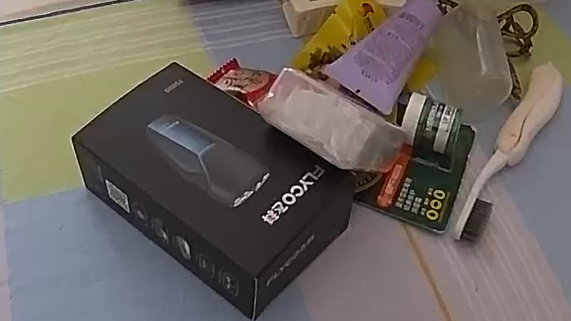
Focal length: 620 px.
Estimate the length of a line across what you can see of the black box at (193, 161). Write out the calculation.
True size ≈ 13.6 cm
Endpoints: (118, 100), (313, 258)
Apparent size = √((313 − 118)² + (258 − 100)²) = 251 px
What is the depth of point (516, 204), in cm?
34.6
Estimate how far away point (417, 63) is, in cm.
38.7
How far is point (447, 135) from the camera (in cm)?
34.3
